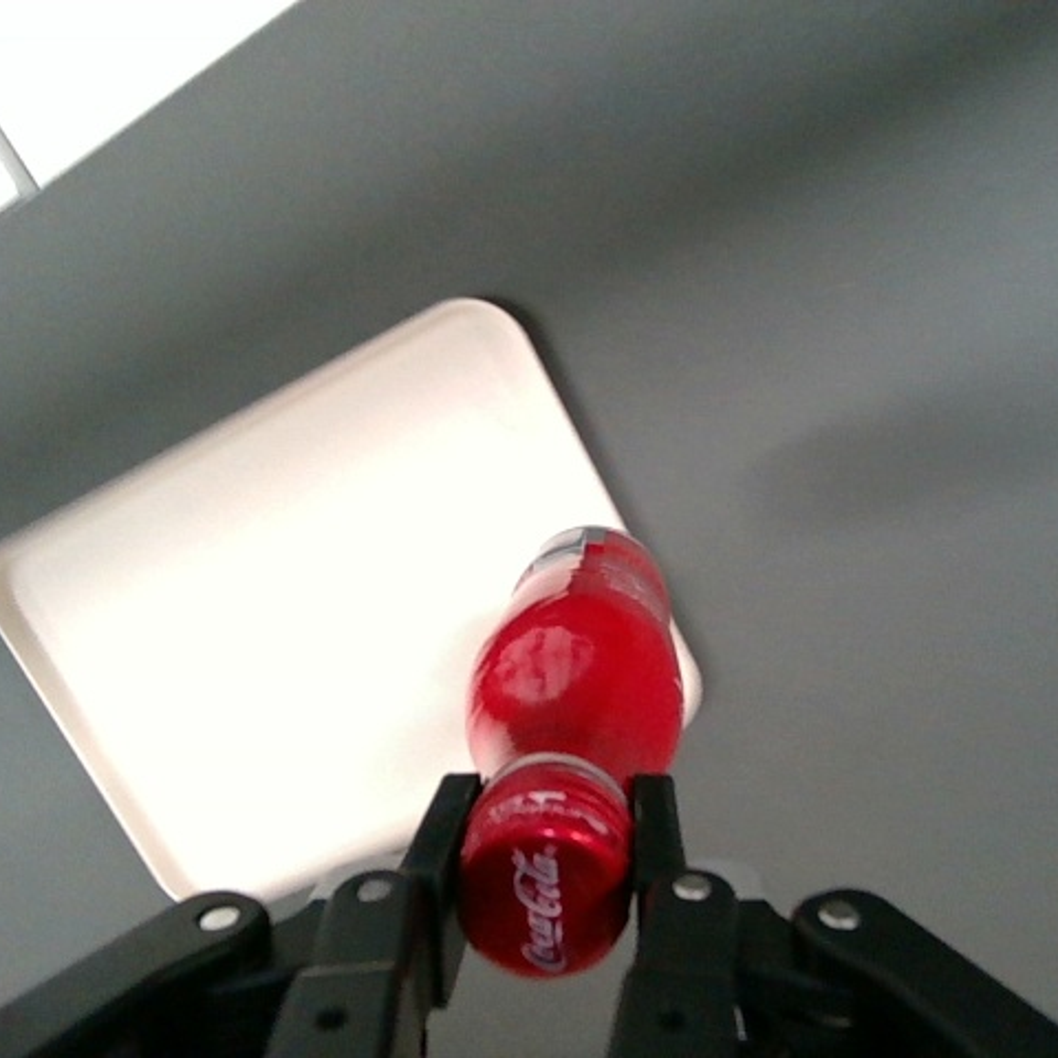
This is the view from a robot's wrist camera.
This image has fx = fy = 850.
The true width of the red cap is 0.024 meters.
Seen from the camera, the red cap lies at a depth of 0.121 meters.
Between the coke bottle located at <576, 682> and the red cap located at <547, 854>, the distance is 0.051 meters.
